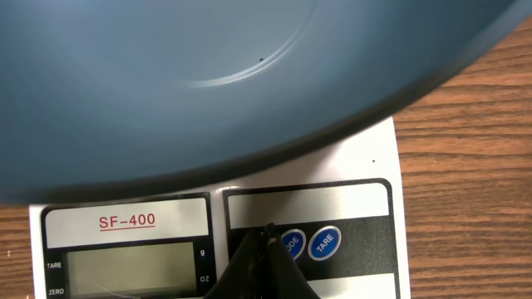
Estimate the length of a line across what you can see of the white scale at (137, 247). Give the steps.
Actual size ≈ 15.0 cm
Edges: (31, 235), (403, 208)
Size in the image = √((403 - 31)² + (235 - 208)²) = 373 px
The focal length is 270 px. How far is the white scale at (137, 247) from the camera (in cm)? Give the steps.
Distance from the camera = focal length × actual size / size in the image = 270 × 15.0 / 373 = 10.9 cm
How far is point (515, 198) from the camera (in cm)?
12.9
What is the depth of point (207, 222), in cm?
10.8
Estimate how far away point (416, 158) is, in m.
0.132
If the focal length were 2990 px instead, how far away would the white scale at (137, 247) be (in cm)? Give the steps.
Distance from the camera = focal length × actual size / size in the image = 2990 × 15.0 / 373 = 120.2 cm
